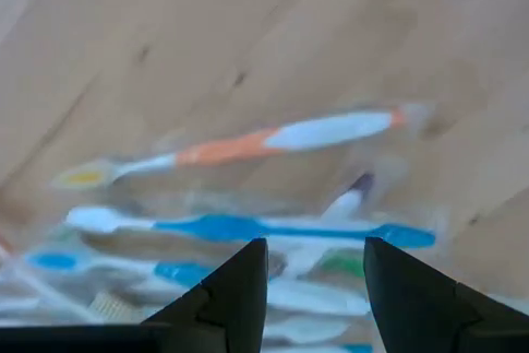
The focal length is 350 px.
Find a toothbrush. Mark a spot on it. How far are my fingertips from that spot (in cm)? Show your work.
Where the fingertips would meet: at (313, 249), depth ≈ 11.0 cm
Toothbrush: at (311, 134), depth ≈ 17.6 cm
Ahead = object depth − fingertip depth = 17.6 − 11.0 = 6.6 cm
Right of the fingertips ≈ 0.5 cm
Down from the fingertips ≈ -4.5 cm
Total distance = √(ahead² + right² + down²) = √(6.6² + 0.5² + (-4.5)²) = 8.0 cm
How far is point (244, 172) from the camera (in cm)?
18.5
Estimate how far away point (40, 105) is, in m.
0.19
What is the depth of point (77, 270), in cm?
21.4
